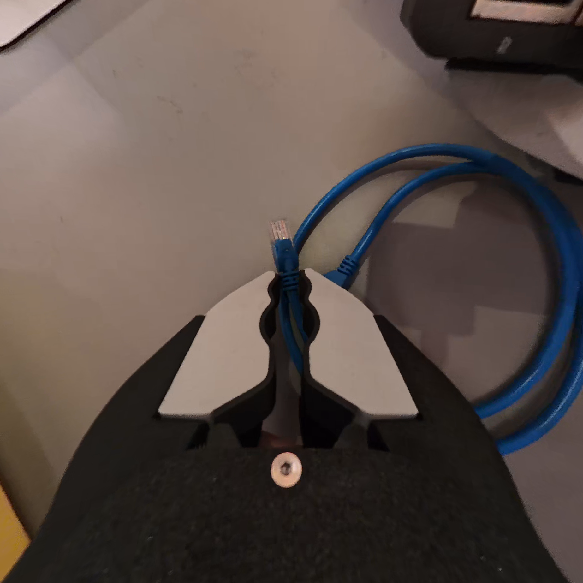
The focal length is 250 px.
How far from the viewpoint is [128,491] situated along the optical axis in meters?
0.046

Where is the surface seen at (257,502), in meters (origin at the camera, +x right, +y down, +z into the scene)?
(-0.006, 0.037, 0.044)

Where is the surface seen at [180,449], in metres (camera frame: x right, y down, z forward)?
(-0.024, 0.035, 0.055)

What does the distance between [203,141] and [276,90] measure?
63 millimetres

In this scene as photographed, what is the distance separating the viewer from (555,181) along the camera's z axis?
141mm

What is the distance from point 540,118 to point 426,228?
0.262ft

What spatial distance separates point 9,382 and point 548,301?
322 mm

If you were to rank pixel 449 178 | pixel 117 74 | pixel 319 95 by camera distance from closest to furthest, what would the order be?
pixel 449 178 → pixel 319 95 → pixel 117 74

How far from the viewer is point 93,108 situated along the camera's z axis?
0.201 metres

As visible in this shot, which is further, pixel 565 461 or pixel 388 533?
pixel 565 461

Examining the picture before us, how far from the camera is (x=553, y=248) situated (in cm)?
13.4

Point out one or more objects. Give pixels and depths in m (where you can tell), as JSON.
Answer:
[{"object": "grey table", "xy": [151, 154], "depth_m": 0.185}, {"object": "blue ethernet cord", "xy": [569, 252]}]

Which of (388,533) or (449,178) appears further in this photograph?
(449,178)

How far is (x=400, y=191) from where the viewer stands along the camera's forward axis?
5.71 inches

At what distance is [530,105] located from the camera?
0.067m

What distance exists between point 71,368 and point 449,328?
22.7cm

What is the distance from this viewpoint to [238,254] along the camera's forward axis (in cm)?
16.0

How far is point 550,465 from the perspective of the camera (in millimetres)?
117
